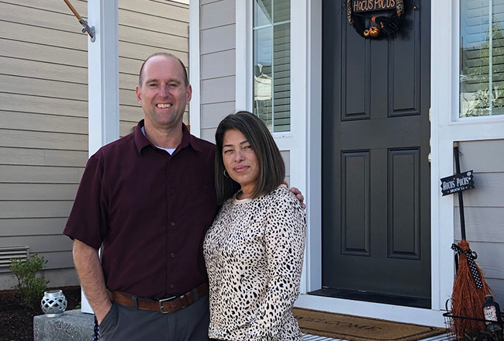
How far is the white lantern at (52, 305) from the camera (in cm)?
441.8
